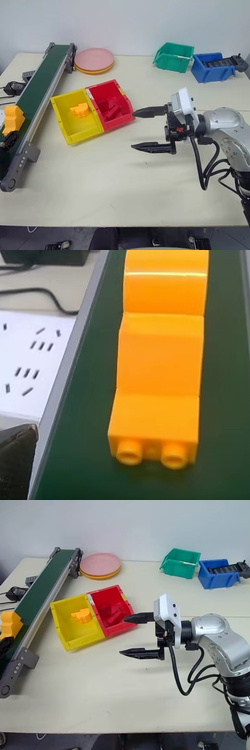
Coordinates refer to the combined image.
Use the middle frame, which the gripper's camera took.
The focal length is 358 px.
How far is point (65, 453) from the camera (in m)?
0.128
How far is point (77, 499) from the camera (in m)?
0.118
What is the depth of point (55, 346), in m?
0.241
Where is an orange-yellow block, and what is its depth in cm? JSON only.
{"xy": [162, 347], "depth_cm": 12.3}
